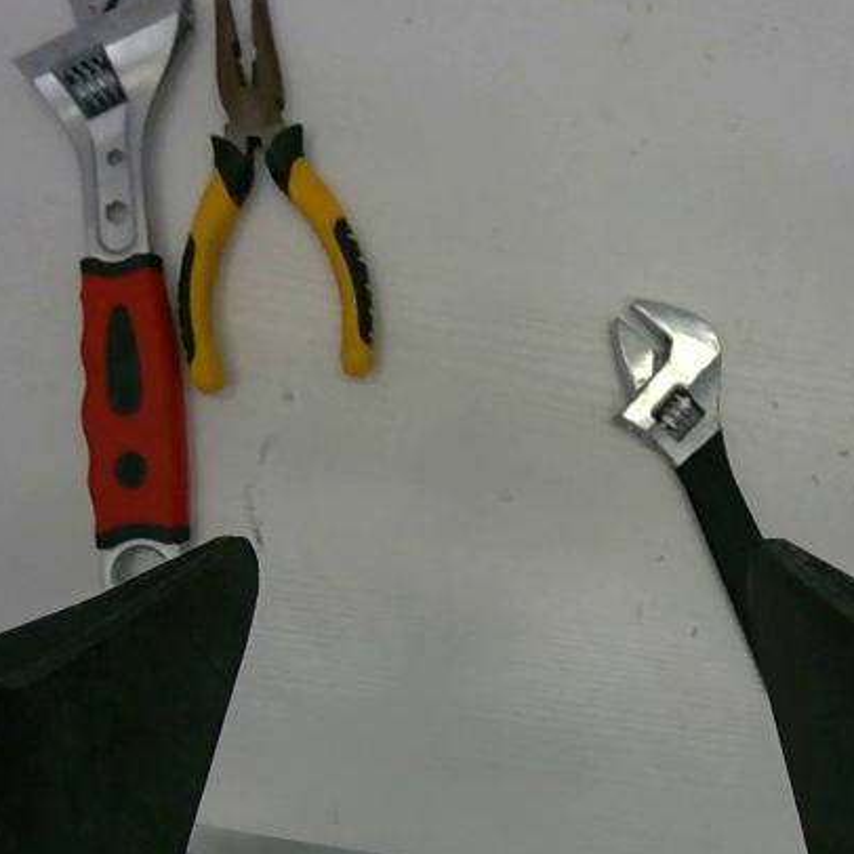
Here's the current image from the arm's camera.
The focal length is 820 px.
Prompt: Which vertical edge of the picture, right or left, is nearest to the red-handled adjustable wrench near (127, 266)?
Response: left

Prompt: Numbering them 1 and 2 from the left in this photo, which gets number 1, the red-handled adjustable wrench near (127, 266) or the black-handled adjustable wrench near (684, 423)?
Response: the red-handled adjustable wrench

Prompt: To centre the black-handled adjustable wrench near (684, 423) in a zoomed-in view, which direction should the view window pan, right or left?
Response: right

